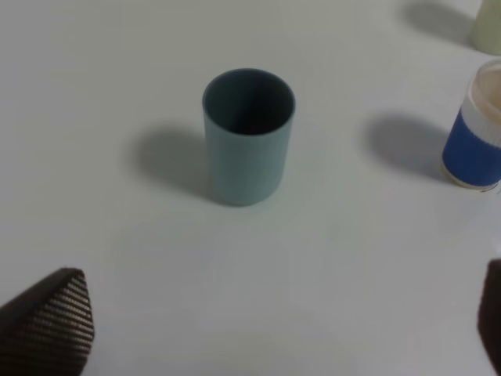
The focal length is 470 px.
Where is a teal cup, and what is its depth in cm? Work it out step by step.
Location: (249, 105)
Edges: (248, 69), (248, 204)
Span in pixels = 204 − 69 = 135 px
True span ≈ 10.8 cm
Distance from the camera = focal length × true span / span in pixels = 470 × 10.8 / 135 = 37.6 cm
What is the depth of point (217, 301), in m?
0.34
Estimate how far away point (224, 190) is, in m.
0.38
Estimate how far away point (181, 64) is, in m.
0.51
